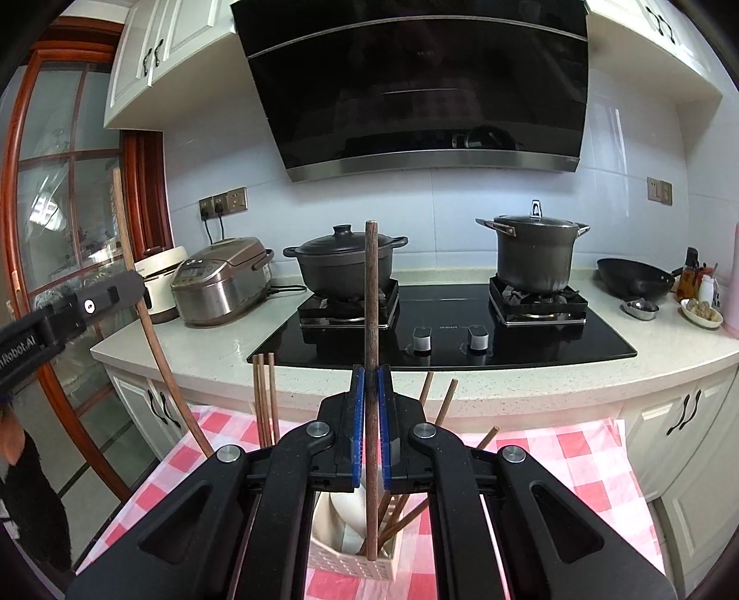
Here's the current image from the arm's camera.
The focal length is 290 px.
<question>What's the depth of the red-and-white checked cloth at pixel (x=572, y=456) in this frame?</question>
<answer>12.6 in</answer>
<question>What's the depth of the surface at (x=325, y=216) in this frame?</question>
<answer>36.8 in</answer>
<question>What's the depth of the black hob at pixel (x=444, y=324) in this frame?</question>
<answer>23.9 in</answer>
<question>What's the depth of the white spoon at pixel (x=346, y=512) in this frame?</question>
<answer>8.5 in</answer>
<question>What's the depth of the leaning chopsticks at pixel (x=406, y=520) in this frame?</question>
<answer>7.3 in</answer>
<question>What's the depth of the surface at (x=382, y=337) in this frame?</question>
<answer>23.0 in</answer>
